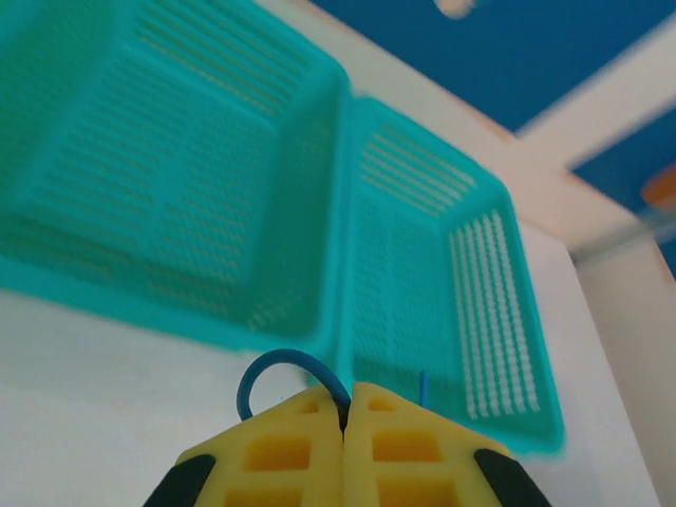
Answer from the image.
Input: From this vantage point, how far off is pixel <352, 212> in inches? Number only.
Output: 14.2
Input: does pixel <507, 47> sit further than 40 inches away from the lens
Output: nope
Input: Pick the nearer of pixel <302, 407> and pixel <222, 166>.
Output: pixel <302, 407>
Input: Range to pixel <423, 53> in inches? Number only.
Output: 19.5
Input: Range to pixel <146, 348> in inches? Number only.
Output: 12.5
